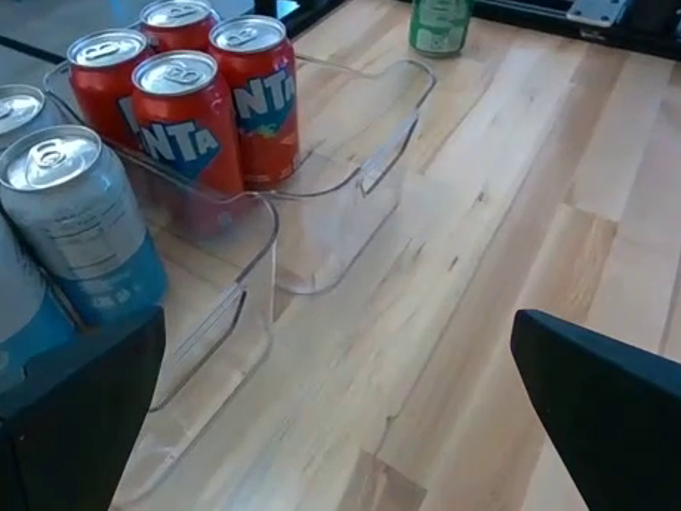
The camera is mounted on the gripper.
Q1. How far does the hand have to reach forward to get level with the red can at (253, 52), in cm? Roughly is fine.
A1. 26cm

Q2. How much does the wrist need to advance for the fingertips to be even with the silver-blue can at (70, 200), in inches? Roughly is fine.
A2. 6in

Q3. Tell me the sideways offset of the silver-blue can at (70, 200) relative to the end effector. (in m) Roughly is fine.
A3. left 0.13m

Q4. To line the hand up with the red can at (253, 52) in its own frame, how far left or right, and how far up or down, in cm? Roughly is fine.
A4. left 4cm and up 7cm

